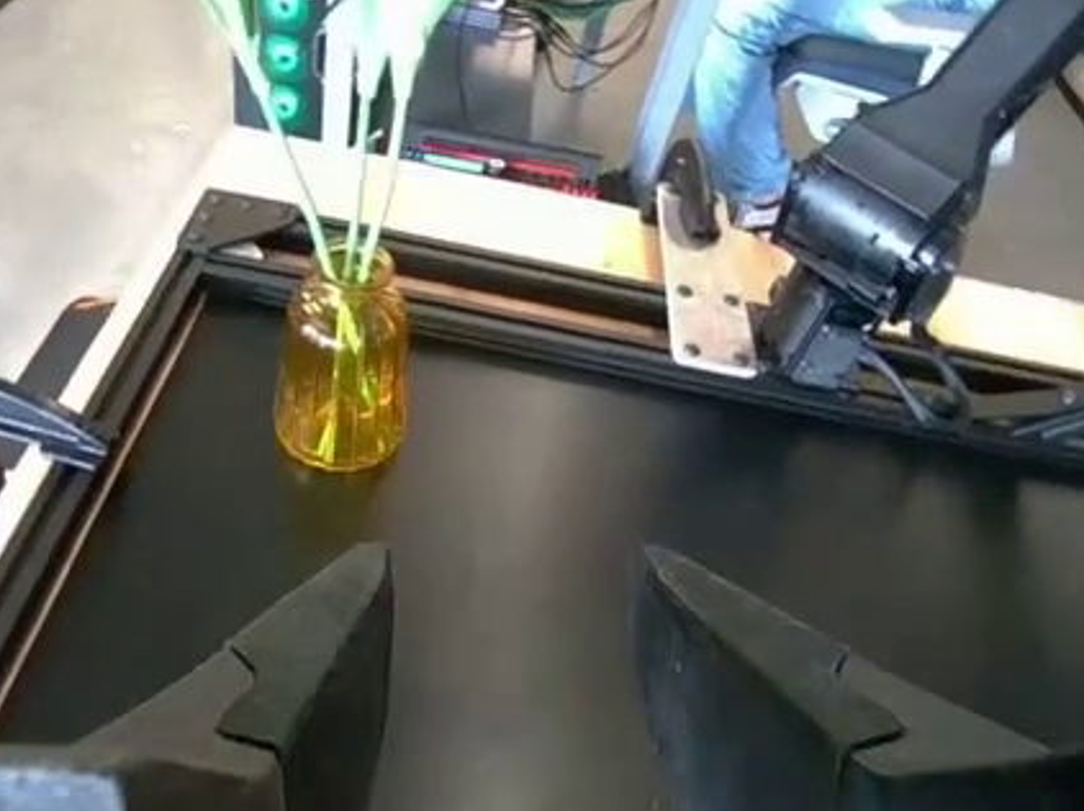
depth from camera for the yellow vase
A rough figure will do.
About 39 centimeters
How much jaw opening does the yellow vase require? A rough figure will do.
About 6 centimeters
